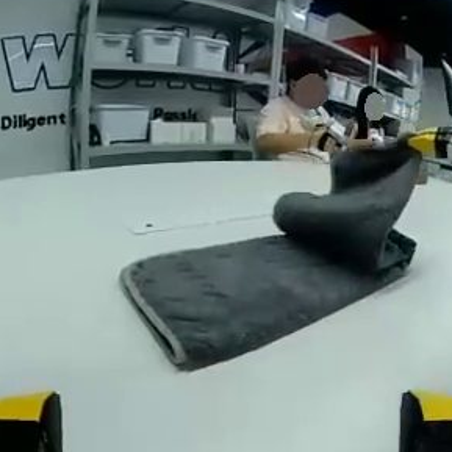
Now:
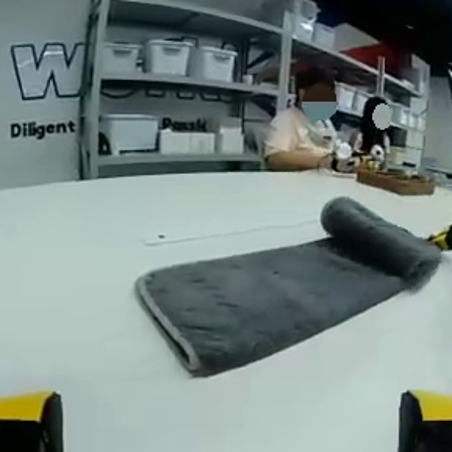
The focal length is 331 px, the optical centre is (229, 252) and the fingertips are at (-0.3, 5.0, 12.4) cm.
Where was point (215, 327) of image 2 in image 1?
[202, 318]
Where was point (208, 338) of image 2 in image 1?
[195, 330]
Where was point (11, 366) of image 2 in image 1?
out of view
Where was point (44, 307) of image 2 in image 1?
[30, 298]
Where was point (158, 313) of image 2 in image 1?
[143, 304]
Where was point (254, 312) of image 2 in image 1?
[243, 301]
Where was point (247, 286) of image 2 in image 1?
[237, 276]
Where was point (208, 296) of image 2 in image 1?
[196, 285]
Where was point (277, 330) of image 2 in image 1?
[268, 321]
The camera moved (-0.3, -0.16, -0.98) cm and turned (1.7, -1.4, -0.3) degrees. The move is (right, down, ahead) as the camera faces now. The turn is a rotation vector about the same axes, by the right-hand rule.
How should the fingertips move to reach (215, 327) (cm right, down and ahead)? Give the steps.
Same point in image 1: (202, 318)
Lens distortion: small
With the camera's turn undone = (202, 318) rotated by (-1.7, 1.4, 0.3) degrees = (210, 328)
Disparity in x = 210 - 215 = -5 px, too small to triangulate
Estimated depth: about 28.4 cm
Right of the camera: about -1.2 cm
Down from the camera: about 6.6 cm
Offset = (right, down, depth) - fingertips = (-1.2, 6.6, 28.4) - (-0.3, 5.0, 12.4) = (-0.9, 1.6, 16.0) cm
Between the fingers? no
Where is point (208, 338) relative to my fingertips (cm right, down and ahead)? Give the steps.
Same point in image 1: (195, 330)
Lens distortion: small
With the camera's turn undone = (195, 330) rotated by (-1.7, 1.4, 0.3) degrees = (202, 340)
Disparity in x = 202 - 208 = -6 px, too small to triangulate
Estimated depth: about 26.7 cm
Right of the camera: about -1.7 cm
Down from the camera: about 7.1 cm
Offset = (right, down, depth) - fingertips = (-1.7, 7.1, 26.7) - (-0.3, 5.0, 12.4) = (-1.4, 2.1, 14.3) cm
Between the fingers? no
